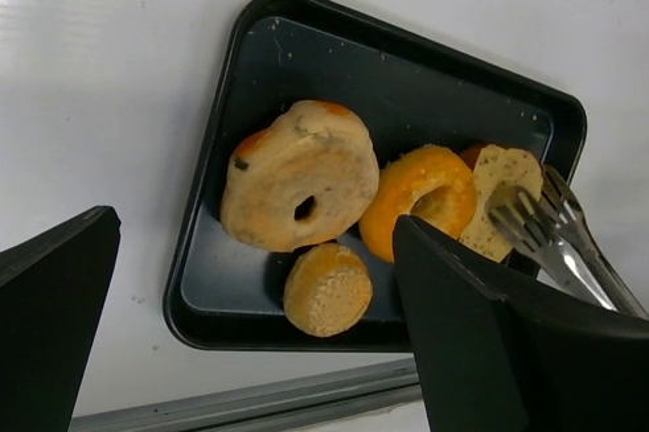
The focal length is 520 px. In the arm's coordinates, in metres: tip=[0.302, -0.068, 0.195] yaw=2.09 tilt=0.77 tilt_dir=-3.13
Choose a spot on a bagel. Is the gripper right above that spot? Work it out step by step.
Bagel: at (299, 176)
Where the gripper would land: (133, 128)
Offset right in the image ≈ 0.089 m
Offset up in the image ≈ -0.028 m
Image right, in the arm's axes = (cos(yaw), sin(yaw)) = (cos(2.09), sin(2.09)) = (-0.496, 0.868)
Image up, in the arm's axes = (-sin(yaw), cos(yaw)) = (-0.868, -0.496)
Move = offset right × image right + offset up × image up = 0.089 × (-0.496, 0.868) + (-0.028) × (-0.868, -0.496) = (-0.020, 0.091) m
Goal = tip + move = (0.302, -0.068) + (-0.020, 0.091) = (0.282, 0.023) m
Distance to move = √((-0.020)² + 0.091²) = 0.093 m
Lined up (within 0.02 m)? 0.093 ≥ 0.02, so no
